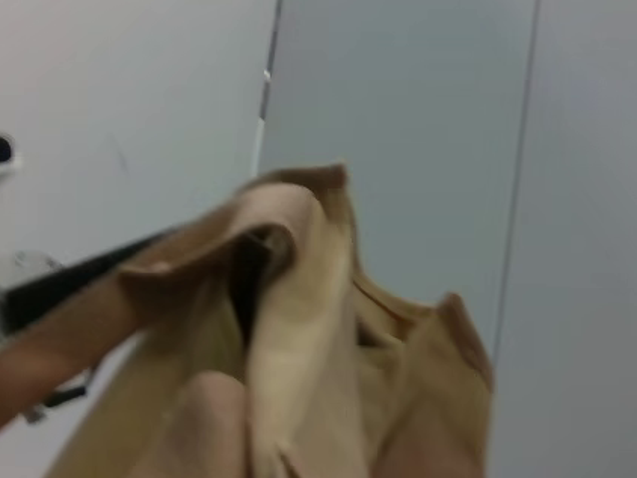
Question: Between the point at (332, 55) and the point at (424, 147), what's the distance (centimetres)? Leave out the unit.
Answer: 19.6

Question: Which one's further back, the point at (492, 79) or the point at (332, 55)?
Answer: point at (332, 55)

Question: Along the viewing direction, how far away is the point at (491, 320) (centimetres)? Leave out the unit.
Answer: 78.7

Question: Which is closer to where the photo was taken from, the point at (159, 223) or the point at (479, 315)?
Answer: point at (479, 315)

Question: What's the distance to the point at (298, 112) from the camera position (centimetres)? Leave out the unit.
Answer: 105.0

